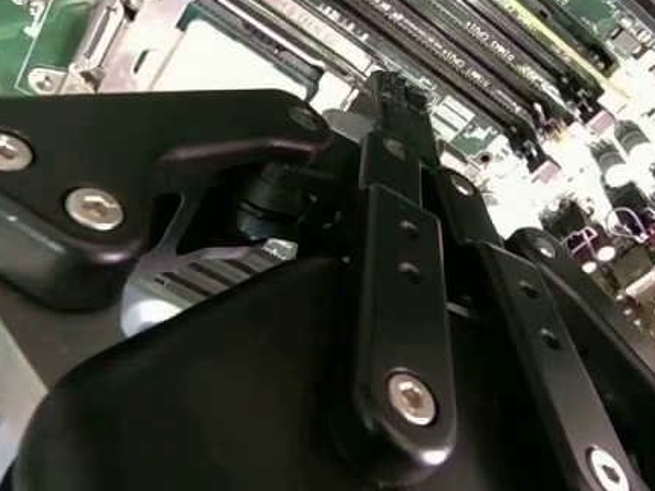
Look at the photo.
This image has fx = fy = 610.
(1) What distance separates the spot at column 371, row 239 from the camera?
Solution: about 9.2 cm
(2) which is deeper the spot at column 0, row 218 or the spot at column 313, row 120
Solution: the spot at column 313, row 120
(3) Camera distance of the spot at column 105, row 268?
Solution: about 7.3 cm
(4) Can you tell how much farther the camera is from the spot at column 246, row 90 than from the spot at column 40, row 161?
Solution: about 3.9 cm
